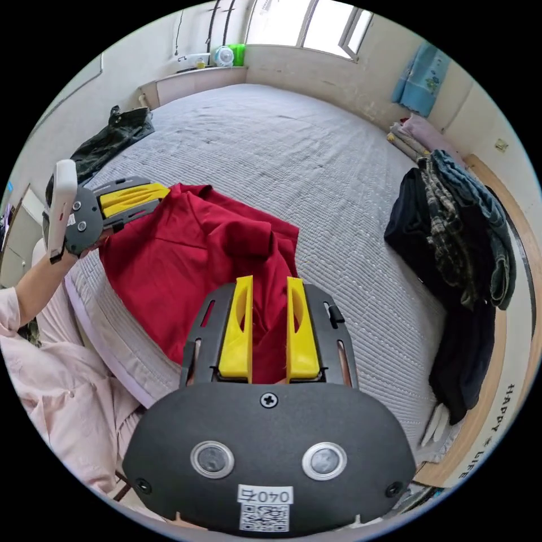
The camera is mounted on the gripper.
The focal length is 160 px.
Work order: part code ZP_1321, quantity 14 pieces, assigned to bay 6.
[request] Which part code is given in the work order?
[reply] ZP_1321
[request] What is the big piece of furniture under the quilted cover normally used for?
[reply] It is normally used for sleeping or resting on.
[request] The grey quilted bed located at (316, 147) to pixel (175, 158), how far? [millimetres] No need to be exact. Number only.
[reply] 471
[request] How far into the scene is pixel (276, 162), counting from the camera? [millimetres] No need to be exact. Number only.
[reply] 372
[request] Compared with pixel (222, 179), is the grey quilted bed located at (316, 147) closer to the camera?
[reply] No.
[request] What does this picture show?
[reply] It shows black and yellow grippers handling a red garment on a grey bed, with other clothes lying around.
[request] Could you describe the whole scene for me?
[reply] A bed with a grey quilted cover fills much of a bedroom, with a red garment lying near the front and dark clothes piled on the right. A person in pale pink clothing sits at the left, and two black grippers with yellow fingers are near the red garment. A window lets in light at the back of the room.
